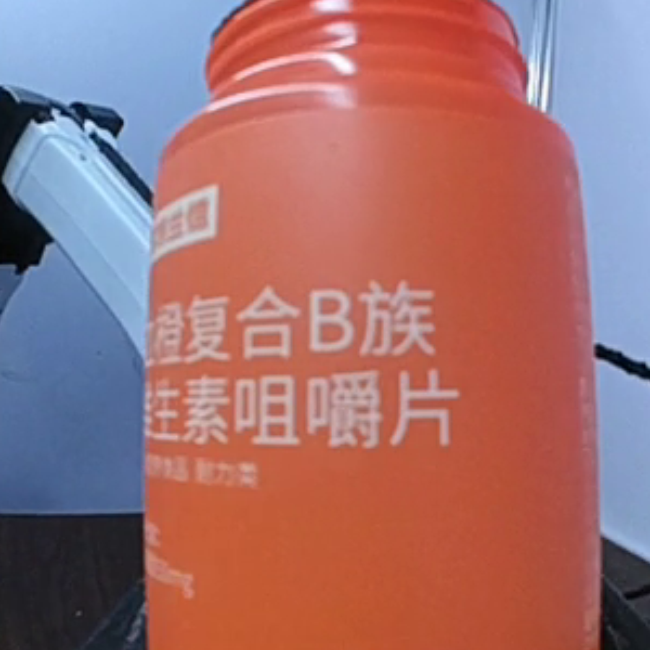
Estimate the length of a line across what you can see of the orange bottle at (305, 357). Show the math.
Real size ≈ 4.5 cm
Opposite edges: (148, 357), (590, 357)
Apparent size = 590 - 148 = 442 px
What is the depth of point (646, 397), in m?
0.81
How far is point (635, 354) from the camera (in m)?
0.84
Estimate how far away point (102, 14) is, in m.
0.77
